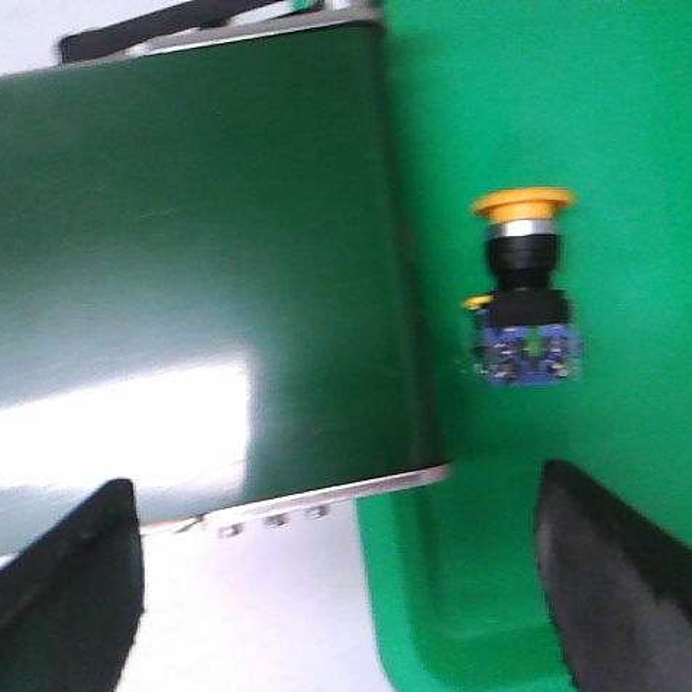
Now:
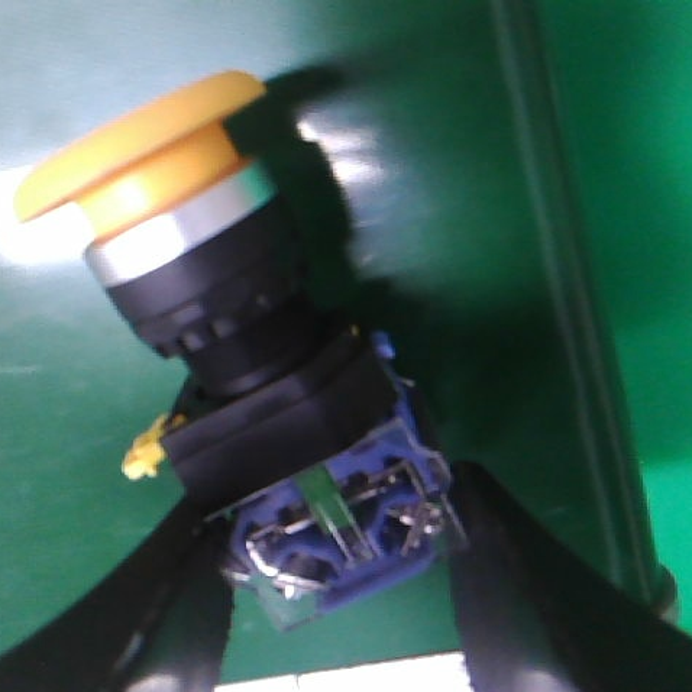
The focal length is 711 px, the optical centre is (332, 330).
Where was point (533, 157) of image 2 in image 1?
[377, 185]
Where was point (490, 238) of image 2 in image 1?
[354, 223]
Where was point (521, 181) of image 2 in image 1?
[371, 196]
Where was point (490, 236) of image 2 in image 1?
[354, 222]
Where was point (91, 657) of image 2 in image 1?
on the gripper
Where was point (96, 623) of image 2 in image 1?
on the gripper
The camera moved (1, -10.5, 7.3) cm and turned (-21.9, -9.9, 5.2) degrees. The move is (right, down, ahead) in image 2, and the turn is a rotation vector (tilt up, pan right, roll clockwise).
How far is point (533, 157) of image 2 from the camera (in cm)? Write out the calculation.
Same point in image 1: (377, 185)
Lens distortion: small
With the camera's turn undone = (377, 185) rotated by (21.9, 9.9, -5.2) degrees = (493, -160)
Disparity in y = -160 − 157 = -317 px
Pixels from centre = -160 − 330 = -490 px
Depth = (focal length × move down − pixels from centre × move ahead) ÷ disparity = (711 × (-10.5) − (-490) × 7.3) ÷ (-317) = (-7465.5 − (-3577)) ÷ (-317) = -3888.5 ÷ (-317) = 12.3 cm
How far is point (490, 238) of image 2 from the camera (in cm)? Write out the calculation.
Same point in image 1: (354, 223)
Lens distortion: small
With the camera's turn undone = (354, 223) rotated by (21.9, 9.9, -5.2) degrees = (468, -103)
Disparity in y = -103 − 238 = -341 px
Pixels from centre = -103 − 330 = -433 px
Depth = (focal length × move down − pixels from centre × move ahead) ÷ disparity = (711 × (-10.5) − (-433) × 7.3) ÷ (-341) = (-7465.5 − (-3160.9)) ÷ (-341) = -4304.6 ÷ (-341) = 12.6 cm
